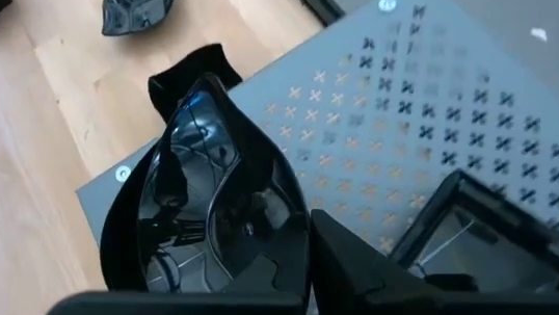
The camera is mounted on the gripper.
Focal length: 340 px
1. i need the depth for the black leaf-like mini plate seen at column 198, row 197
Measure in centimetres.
12.1
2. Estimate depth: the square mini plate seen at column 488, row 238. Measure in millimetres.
132
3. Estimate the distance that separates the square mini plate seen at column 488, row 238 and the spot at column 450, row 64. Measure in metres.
0.088
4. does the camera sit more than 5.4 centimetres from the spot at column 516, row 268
yes
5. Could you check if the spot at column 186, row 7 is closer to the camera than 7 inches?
no
